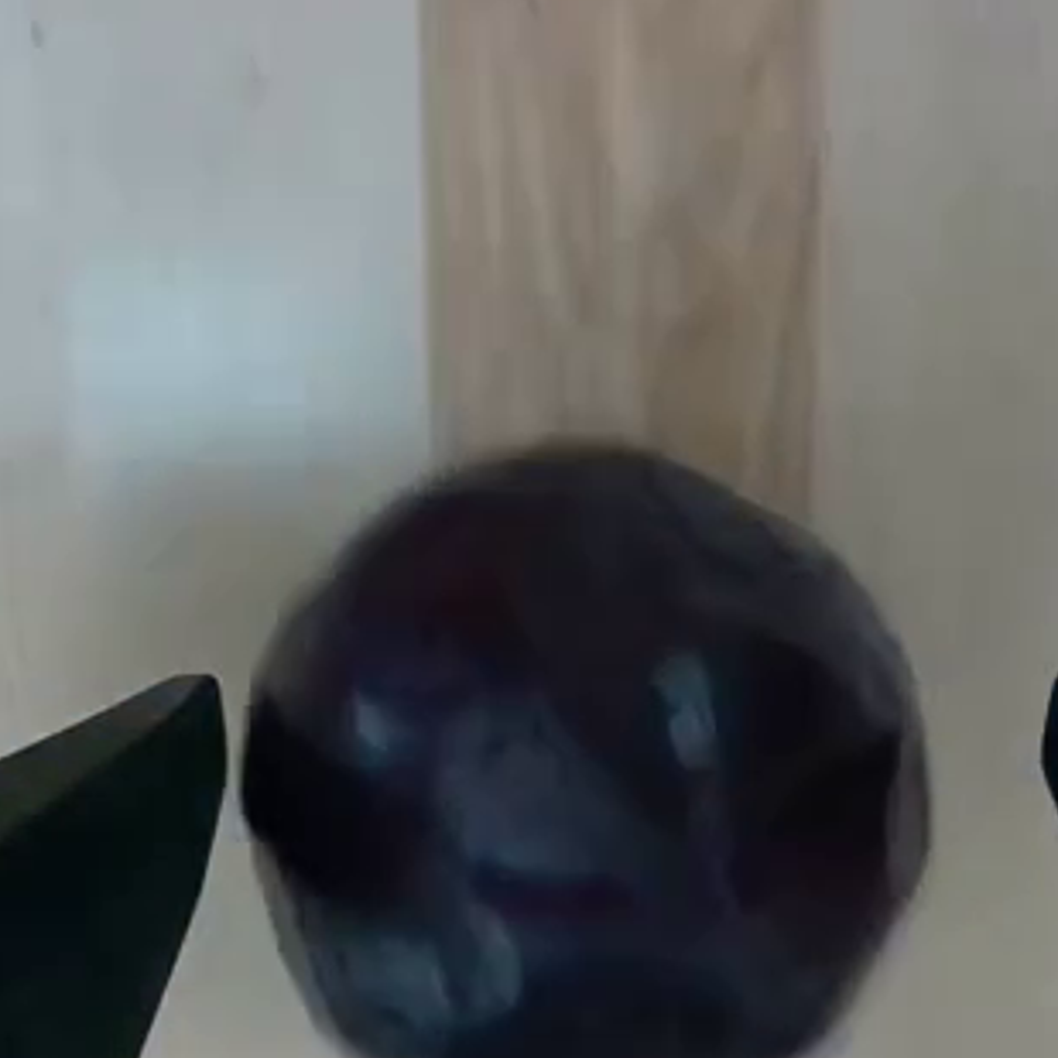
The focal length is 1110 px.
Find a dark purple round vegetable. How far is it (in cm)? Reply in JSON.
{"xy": [590, 782], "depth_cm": 8.5}
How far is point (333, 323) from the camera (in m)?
0.129
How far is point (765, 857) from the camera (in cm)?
8.6
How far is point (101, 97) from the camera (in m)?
0.125
